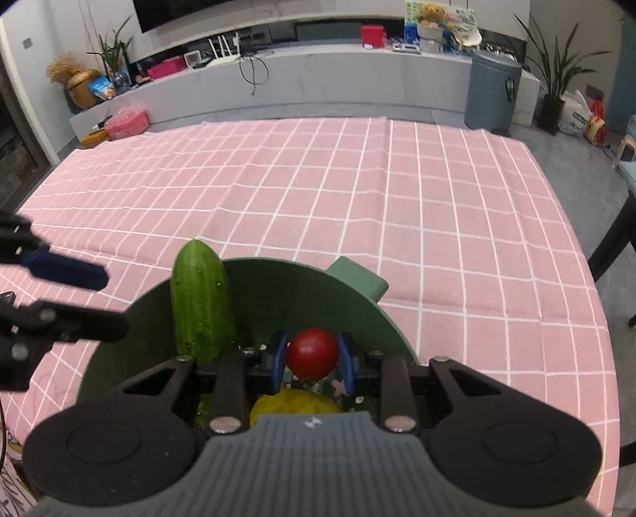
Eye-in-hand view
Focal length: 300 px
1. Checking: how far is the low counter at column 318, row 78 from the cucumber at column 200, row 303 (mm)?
1593mm
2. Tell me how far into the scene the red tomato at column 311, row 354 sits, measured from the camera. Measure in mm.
142mm
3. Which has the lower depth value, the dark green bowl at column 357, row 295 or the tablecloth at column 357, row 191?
The dark green bowl
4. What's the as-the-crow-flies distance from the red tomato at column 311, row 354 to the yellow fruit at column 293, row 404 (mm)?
29mm
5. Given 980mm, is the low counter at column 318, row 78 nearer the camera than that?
No
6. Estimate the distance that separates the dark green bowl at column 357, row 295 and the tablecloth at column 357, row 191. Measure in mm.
201mm
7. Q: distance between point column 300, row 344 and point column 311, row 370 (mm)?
15mm
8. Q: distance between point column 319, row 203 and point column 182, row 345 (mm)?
222mm
